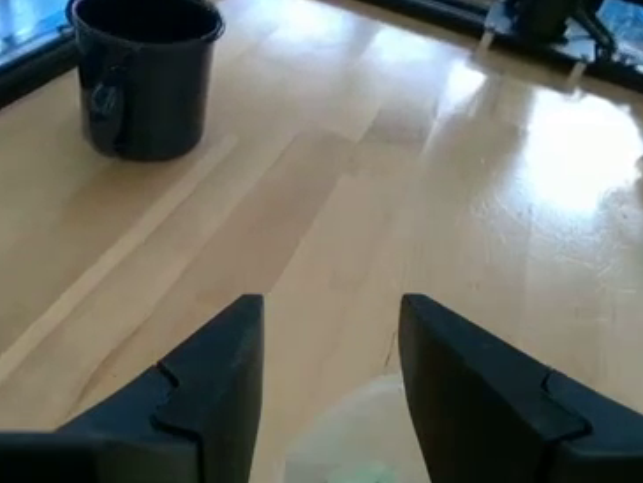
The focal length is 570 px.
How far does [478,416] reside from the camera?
0.07 m

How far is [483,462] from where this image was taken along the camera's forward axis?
2.86 inches

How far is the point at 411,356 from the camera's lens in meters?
0.10

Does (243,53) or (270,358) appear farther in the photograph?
(243,53)

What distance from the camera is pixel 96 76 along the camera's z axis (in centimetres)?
34.2

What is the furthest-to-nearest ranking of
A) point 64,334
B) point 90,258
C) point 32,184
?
point 32,184
point 90,258
point 64,334

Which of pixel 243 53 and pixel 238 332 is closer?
pixel 238 332

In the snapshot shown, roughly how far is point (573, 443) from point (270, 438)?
8.69 inches

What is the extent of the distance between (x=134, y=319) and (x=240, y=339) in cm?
22.4

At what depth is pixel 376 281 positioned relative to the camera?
35.8 cm

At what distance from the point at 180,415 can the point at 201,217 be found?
30.6 centimetres

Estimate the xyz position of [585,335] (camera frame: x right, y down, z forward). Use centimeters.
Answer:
(16.1, 5.8, 37.2)

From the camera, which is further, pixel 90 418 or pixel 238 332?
pixel 238 332

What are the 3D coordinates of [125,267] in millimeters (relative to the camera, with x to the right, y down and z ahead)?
(-111, 14, 313)

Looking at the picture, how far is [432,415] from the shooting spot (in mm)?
88

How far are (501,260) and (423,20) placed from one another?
0.43 m

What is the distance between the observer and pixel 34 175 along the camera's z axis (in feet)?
1.13

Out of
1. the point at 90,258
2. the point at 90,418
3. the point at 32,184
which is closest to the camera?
the point at 90,418

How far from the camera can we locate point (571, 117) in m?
0.61

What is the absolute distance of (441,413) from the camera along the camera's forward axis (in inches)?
3.34

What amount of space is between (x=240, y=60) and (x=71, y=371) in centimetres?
35.8

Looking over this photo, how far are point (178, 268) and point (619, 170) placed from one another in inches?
16.66

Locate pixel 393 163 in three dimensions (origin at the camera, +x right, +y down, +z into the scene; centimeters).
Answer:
(5.6, -6.3, 46.2)
